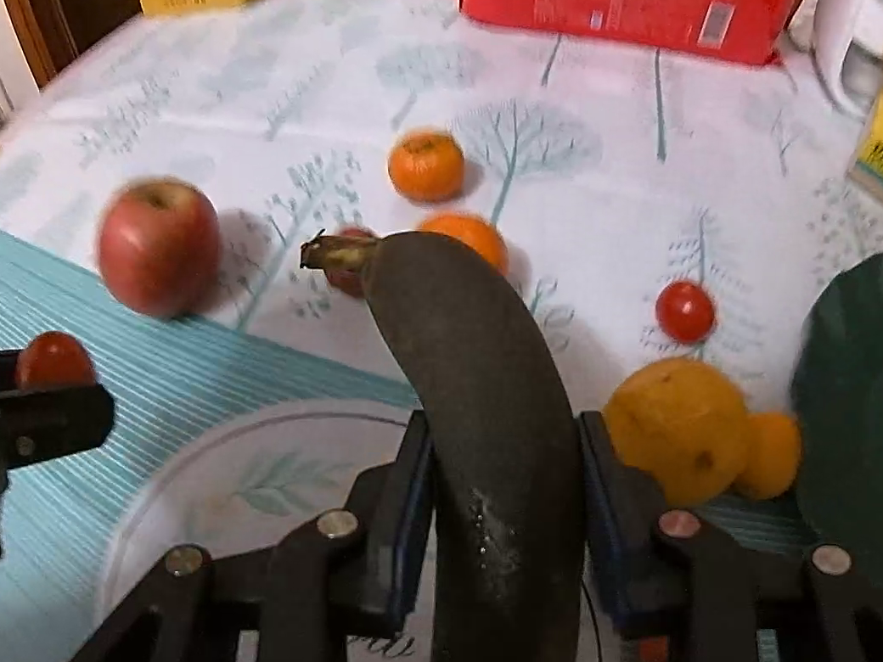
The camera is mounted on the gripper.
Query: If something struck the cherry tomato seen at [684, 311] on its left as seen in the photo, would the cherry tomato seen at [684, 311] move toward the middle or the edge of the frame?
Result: the edge
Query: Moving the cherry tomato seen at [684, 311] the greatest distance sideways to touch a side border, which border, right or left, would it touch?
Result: left
